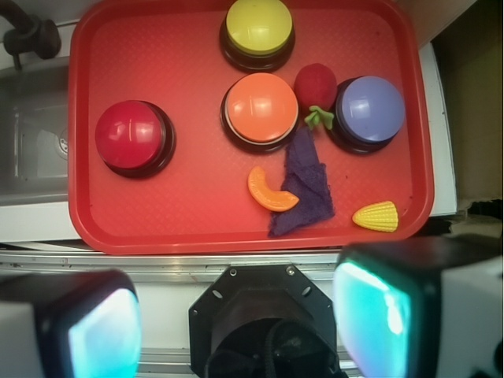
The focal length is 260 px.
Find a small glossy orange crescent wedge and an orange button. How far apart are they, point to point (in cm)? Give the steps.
Small glossy orange crescent wedge: pixel (271, 192), depth ≈ 27.7 cm
Orange button: pixel (260, 108), depth ≈ 26.2 cm
Offset in the image plane ≈ 8.6 cm
Depth offset = 27.7 − 26.2 = 1.5 cm
Straight-line distance = √(offset in the image plane² + depth offset²) = √(8.6² + 1.5²) = 8.7 cm
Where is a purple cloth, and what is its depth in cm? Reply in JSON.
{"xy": [305, 183], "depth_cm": 27.5}
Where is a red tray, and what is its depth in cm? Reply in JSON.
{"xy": [181, 205], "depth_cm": 29.3}
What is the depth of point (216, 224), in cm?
29.3
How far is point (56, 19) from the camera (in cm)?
29.6
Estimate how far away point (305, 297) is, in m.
0.266
